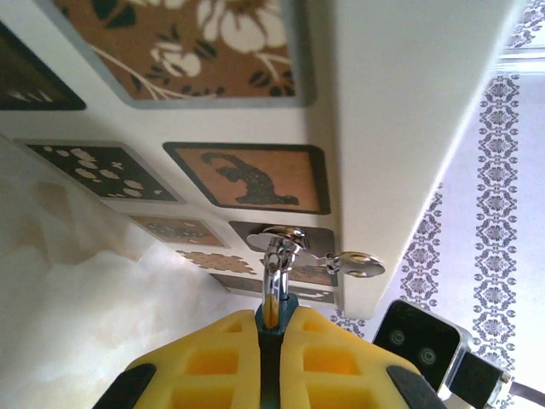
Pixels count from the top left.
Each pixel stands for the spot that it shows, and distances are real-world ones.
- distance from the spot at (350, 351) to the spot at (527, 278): 73.6 cm
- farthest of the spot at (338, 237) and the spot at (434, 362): the spot at (434, 362)
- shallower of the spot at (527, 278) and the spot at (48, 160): the spot at (48, 160)
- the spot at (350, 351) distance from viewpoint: 6.9 cm
